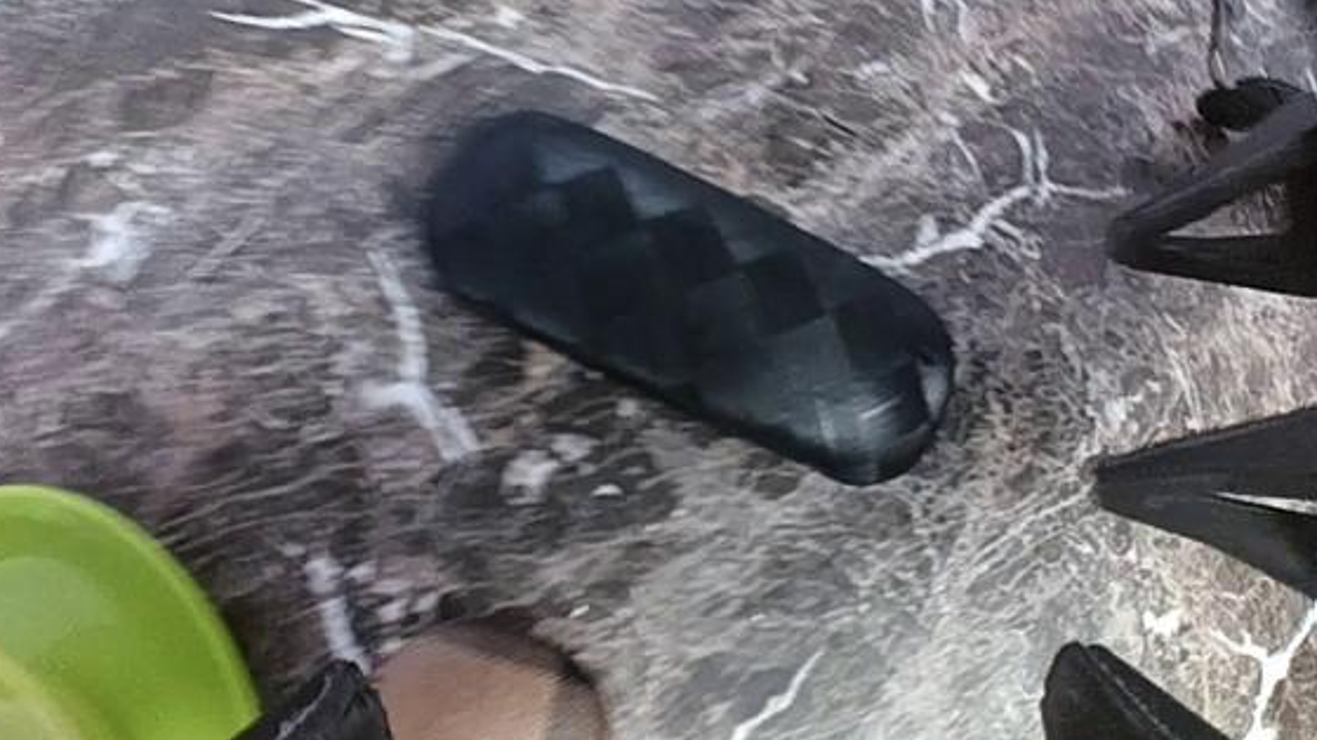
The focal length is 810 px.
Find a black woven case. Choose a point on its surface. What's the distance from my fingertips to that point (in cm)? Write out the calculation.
Where the fingertips would meet: at (720, 709), depth ≈ 9.2 cm
Black woven case: at (609, 253), depth ≈ 21.6 cm
Ahead = object depth − fingertip depth = 21.6 − 9.2 = 12.4 cm
Right of the fingertips ≈ -2.7 cm
Down from the fingertips ≈ -6.1 cm
Distance = √(ahead² + right² + down²) = √(12.4² + (-2.7)² + (-6.1)²) = 14.1 cm
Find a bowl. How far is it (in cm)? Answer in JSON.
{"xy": [104, 661], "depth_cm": 16.8}
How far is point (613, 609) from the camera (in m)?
0.212
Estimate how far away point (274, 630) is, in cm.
19.1
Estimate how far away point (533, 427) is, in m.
0.227
